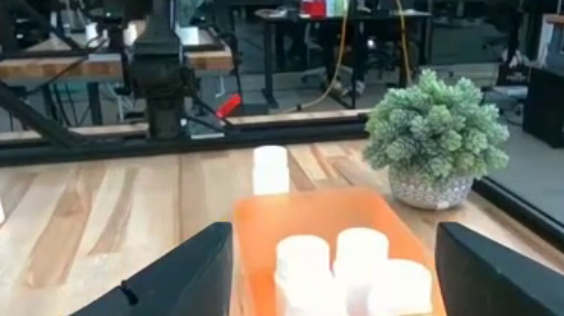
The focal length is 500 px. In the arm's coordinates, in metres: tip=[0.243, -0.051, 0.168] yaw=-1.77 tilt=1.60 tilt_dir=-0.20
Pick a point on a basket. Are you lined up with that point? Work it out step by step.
Basket: pixel (345, 304)
Spot straight below the gripper: below the image
Error right in the image ~ 0.015 m
Error up in the image ~ 0.172 m
Image right, in the arm's axes = (cos(yaw), sin(yaw)) = (cos(-1.77), sin(-1.77)) = (-0.198, -0.980)
Image up, in the arm's axes = (-sin(yaw), cos(yaw)) = (0.980, -0.198)
Move = error right * image right + error up * image up = 0.015 * (-0.198, -0.980) + 0.172 * (0.980, -0.198) = (0.166, -0.049) m
Goal = tip + move = (0.243, -0.051) + (0.166, -0.049) = (0.409, -0.100) m
Distance to move = sqrt(0.166**2 + (-0.049)**2) = 0.173 m
Lined up (within 0.02 m)? 0.173 >= 0.02, so no
